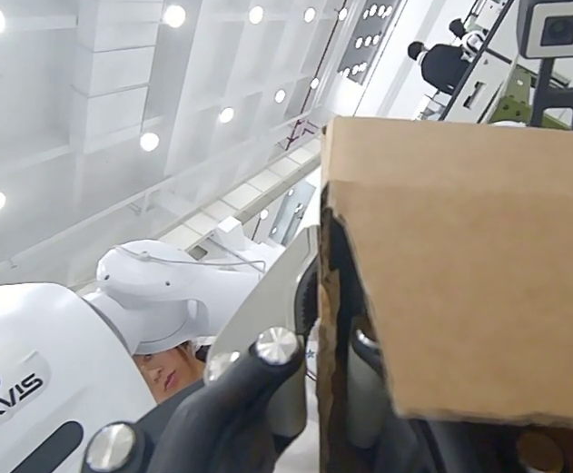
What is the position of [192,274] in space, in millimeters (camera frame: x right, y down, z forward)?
(-111, 42, 543)

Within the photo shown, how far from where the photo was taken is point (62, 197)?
4.676 meters

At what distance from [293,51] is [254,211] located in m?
2.347

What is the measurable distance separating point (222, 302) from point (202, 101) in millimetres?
5112

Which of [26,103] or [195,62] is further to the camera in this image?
[195,62]

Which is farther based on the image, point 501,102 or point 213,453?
point 501,102

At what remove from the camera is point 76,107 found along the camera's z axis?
14.544 feet

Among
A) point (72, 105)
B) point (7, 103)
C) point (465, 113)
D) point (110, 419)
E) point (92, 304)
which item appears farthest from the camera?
point (72, 105)

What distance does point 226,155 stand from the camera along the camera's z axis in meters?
6.082

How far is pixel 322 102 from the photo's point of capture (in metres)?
6.415

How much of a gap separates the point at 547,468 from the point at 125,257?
0.549 metres

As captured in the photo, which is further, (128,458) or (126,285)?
(126,285)

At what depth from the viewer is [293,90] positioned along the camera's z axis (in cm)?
650.4

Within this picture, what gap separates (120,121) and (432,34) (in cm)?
386.4

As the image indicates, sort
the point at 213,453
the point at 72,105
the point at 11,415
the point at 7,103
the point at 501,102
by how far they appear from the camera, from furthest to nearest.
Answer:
1. the point at 72,105
2. the point at 7,103
3. the point at 501,102
4. the point at 11,415
5. the point at 213,453

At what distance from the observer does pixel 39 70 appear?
3.973 m

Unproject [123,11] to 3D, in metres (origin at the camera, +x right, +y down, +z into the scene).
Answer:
(-1.538, -2.132, 4.132)

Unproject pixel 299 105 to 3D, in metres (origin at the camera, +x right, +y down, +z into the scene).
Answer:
(0.191, -2.050, 6.589)

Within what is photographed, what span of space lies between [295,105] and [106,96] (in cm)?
292.9

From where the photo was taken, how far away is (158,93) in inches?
195.91

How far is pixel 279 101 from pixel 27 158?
3.383 meters

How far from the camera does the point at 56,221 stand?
476.9 centimetres

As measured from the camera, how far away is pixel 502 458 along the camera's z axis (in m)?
0.064
